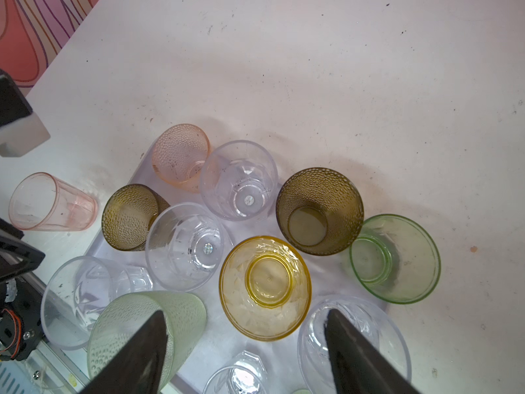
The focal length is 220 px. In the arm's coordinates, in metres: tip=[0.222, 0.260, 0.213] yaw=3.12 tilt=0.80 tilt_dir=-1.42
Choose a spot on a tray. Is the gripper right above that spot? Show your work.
Tray: at (223, 342)
Going straight down, the gripper lands at: (267, 290)
Gap right in the image: about -0.057 m
Gap up in the image: about -0.057 m
Image right, in the arm's axes = (cos(yaw), sin(yaw)) = (cos(3.12), sin(3.12)) = (-1.000, 0.022)
Image up, in the arm's axes = (-sin(yaw), cos(yaw)) = (-0.022, -1.000)
Move = gap right * image right + gap up * image up = -0.057 * (-1.000, 0.022) + (-0.057) * (-0.022, -1.000) = (0.058, 0.056) m
Target = tip + move = (0.222, 0.260) + (0.058, 0.056) = (0.280, 0.316) m
Length of the move = sqrt(0.058^2 + 0.056^2) = 0.081 m
Lined up (within 0.02 m)? 0.081 >= 0.02, so no
